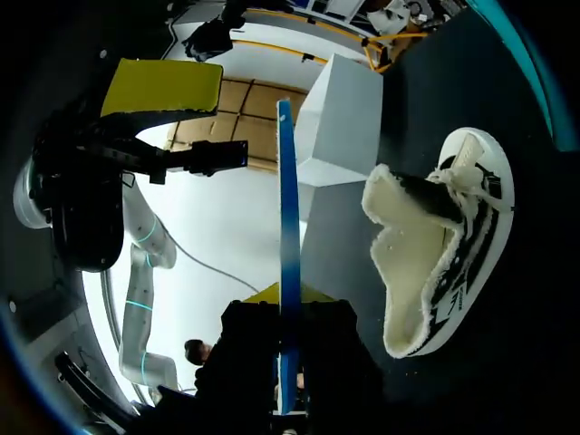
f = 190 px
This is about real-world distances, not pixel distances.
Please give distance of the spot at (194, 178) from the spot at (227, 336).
164.0 cm
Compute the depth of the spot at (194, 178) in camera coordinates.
146.1 cm
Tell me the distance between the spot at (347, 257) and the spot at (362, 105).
34.0 cm
